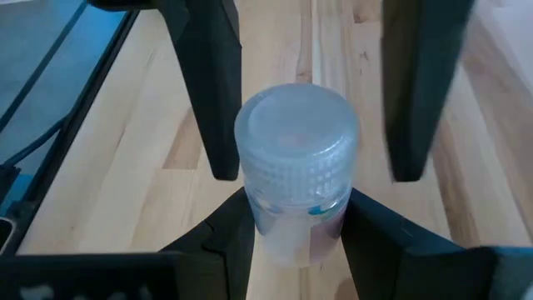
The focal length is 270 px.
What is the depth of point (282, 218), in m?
0.077
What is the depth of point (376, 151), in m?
0.207
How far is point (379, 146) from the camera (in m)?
0.209
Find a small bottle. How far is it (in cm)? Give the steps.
Position in the image: (296, 120)
Edge pixels: (245, 185), (354, 164)
Size in the image = sqrt((354 - 245)^2 + (185 - 164)^2) = 111 px
Actual size: about 3.0 cm
Depth = focal length * actual size / size in the image = 270 * 3.0 / 111 = 7.3 cm
